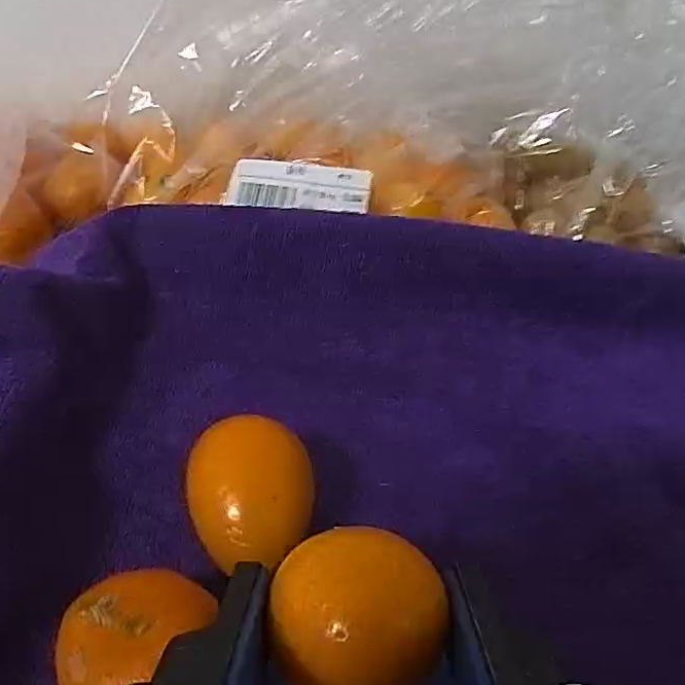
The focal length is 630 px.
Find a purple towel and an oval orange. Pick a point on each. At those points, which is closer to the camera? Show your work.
Purple towel: at (572, 406), depth ≈ 19.9 cm
Oval orange: at (249, 490), depth ≈ 14.4 cm
Compare the depths: 14.4 < 19.9
Closer to the camera: oval orange
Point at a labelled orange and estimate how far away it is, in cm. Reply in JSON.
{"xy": [123, 632], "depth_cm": 11.5}
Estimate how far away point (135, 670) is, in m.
0.111
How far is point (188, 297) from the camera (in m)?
0.207
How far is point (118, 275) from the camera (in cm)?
19.5
